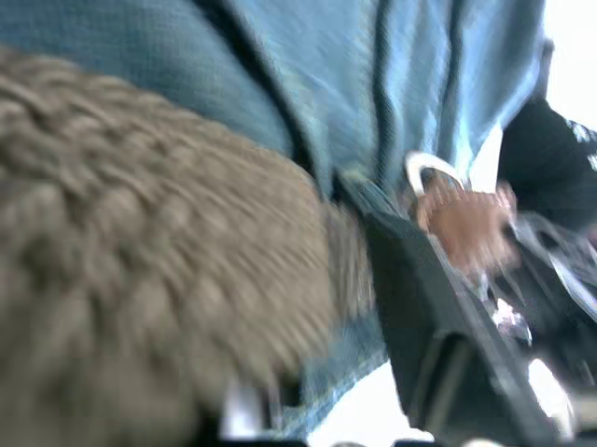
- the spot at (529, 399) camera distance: 0.06 meters
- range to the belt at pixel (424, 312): 0.07 meters
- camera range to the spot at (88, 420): 0.06 meters
